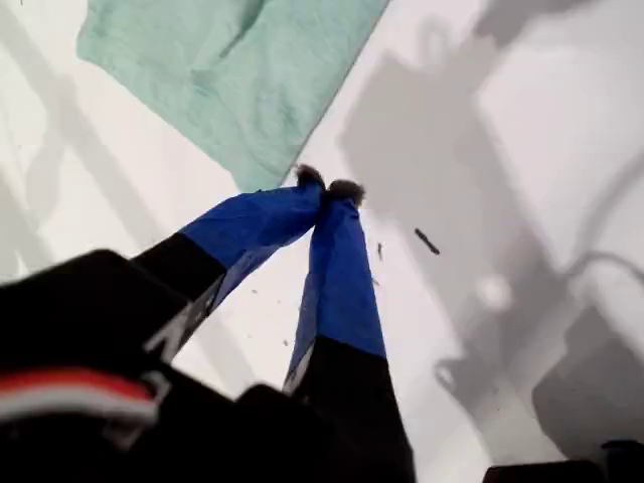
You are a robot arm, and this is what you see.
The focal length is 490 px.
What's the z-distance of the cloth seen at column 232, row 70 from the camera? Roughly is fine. Around 269 mm
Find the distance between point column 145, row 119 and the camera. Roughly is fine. Around 344 mm
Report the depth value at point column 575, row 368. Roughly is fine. Around 221 mm
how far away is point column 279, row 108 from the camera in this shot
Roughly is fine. Around 256 mm
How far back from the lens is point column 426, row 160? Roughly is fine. Around 237 mm
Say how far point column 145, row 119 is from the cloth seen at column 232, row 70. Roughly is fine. Around 105 mm
